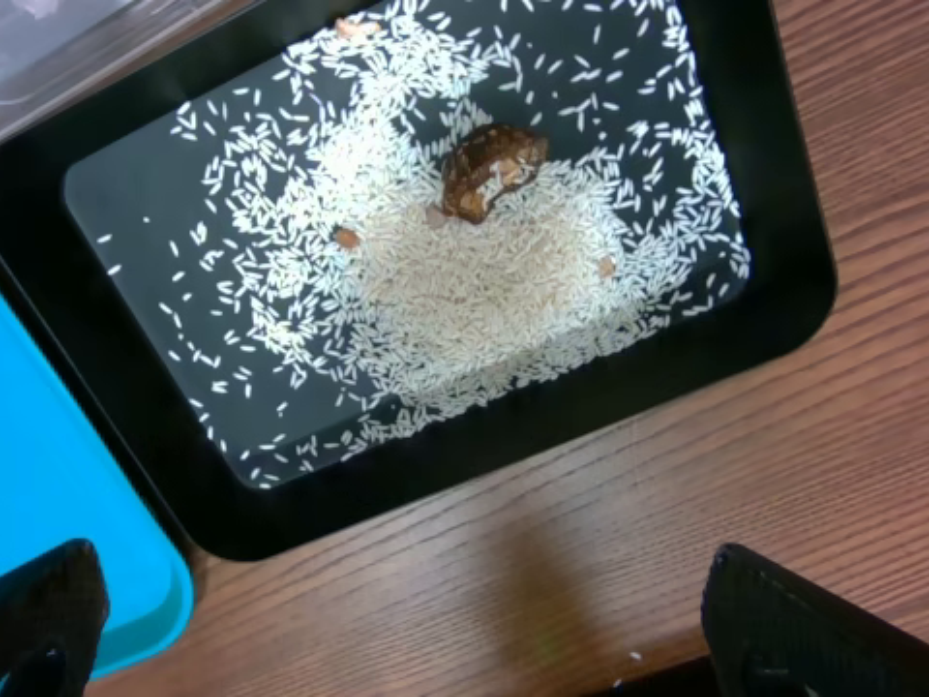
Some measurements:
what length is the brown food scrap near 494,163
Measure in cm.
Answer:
Approximately 4.1 cm.
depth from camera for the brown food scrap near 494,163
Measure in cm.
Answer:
The depth is 22.6 cm.
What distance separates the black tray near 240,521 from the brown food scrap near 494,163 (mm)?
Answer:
About 190 mm apart.
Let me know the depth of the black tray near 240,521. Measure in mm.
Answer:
I'd say 286 mm.
